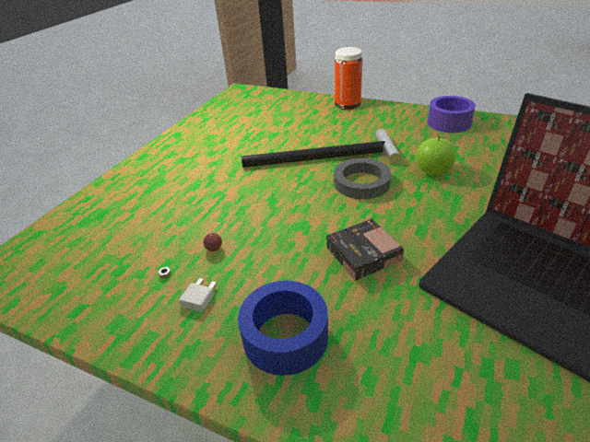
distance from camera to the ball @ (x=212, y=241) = 68 cm
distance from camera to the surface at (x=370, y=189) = 77 cm
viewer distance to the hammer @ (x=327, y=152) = 89 cm
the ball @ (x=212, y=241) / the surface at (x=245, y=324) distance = 20 cm
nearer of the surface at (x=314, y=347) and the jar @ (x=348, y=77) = the surface at (x=314, y=347)
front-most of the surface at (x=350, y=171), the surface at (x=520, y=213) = the surface at (x=520, y=213)
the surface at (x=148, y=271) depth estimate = 67 cm
